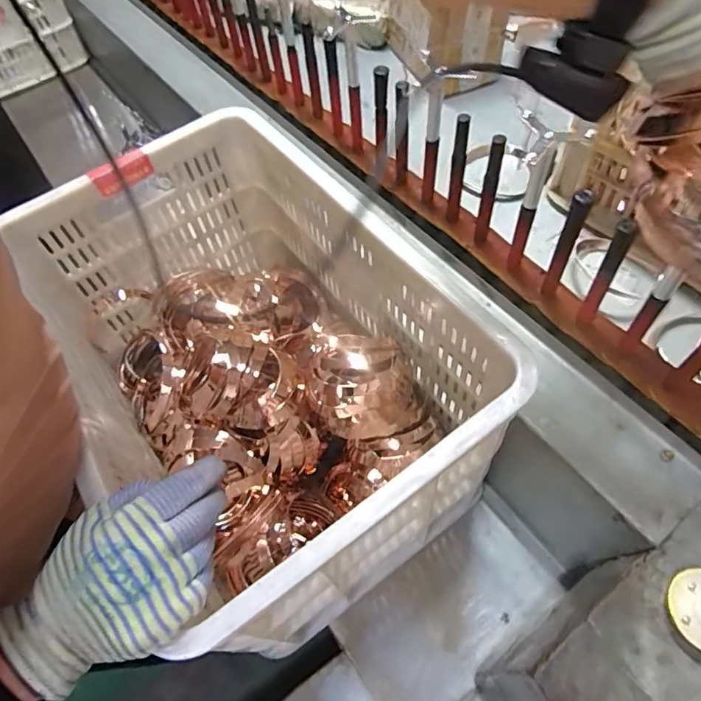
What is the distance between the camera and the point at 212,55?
2.987 feet

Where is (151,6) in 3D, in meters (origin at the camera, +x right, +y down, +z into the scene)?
(-0.408, -0.702, 1.045)

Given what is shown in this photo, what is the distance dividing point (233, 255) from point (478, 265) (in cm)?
37.9

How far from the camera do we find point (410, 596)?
586mm

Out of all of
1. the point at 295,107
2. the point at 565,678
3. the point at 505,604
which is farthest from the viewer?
the point at 295,107

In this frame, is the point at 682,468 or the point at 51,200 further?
the point at 51,200

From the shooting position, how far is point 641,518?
0.45m

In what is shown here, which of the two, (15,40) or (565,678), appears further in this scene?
(15,40)

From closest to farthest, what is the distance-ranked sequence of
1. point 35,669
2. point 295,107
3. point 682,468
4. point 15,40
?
point 35,669 → point 682,468 → point 295,107 → point 15,40

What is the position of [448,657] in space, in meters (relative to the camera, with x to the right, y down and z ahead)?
(0.110, 0.347, 0.549)

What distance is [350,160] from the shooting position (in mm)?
721

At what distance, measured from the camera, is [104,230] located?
24.46 inches

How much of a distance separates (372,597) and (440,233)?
17.86 inches

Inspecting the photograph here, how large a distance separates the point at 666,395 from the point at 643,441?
5.0 centimetres

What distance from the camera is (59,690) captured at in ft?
0.99

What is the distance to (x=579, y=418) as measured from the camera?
0.51 metres

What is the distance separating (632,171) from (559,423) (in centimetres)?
30.2

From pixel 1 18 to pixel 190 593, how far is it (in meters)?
1.41

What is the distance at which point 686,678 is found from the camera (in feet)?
1.25

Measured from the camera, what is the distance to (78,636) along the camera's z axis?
30.0 centimetres

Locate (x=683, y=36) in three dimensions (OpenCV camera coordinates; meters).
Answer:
(0.190, -0.178, 0.294)

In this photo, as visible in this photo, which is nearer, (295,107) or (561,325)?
(561,325)

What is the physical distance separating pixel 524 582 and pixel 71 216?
684 mm
